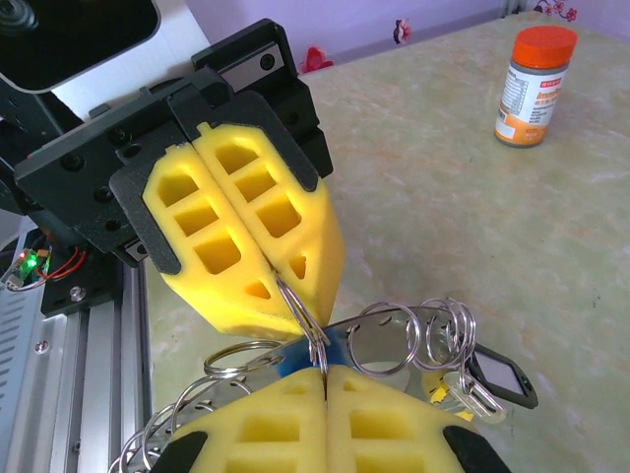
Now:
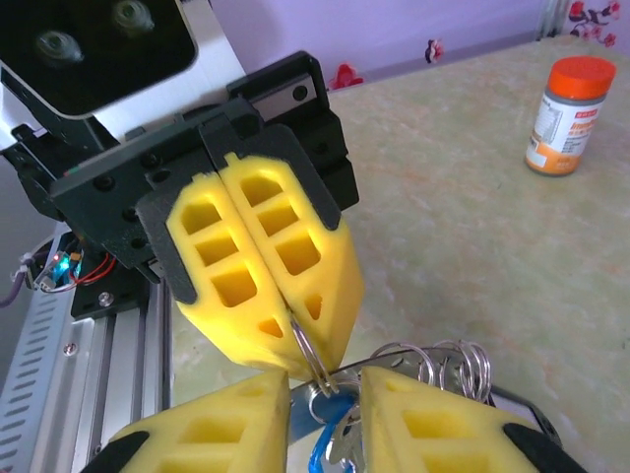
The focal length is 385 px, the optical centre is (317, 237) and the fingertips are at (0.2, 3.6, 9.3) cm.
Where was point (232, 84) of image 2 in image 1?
[197, 55]
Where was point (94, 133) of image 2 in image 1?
[53, 117]
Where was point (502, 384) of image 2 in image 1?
[485, 345]
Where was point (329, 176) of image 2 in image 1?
[302, 145]
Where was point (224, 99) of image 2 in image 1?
[191, 70]
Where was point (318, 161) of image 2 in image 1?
[291, 129]
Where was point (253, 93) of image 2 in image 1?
[219, 63]
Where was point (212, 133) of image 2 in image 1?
[181, 104]
